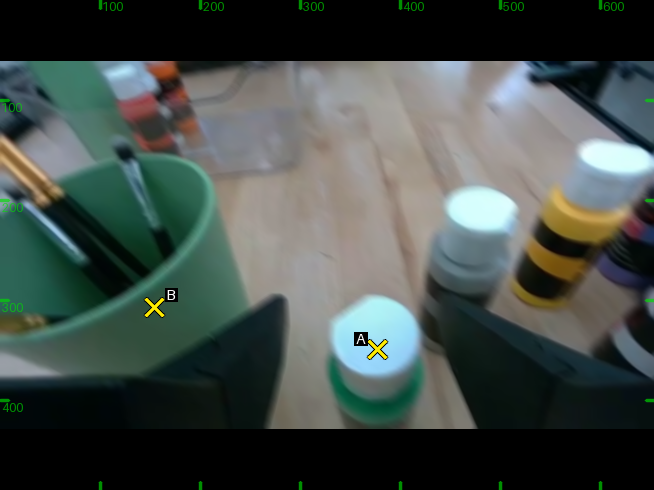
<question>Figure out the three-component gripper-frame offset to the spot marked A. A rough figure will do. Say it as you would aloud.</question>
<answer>zero centimetres to the right; one centimetre down; one centimetre back</answer>
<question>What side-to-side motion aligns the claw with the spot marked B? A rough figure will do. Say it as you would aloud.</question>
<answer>six centimetres to the left</answer>
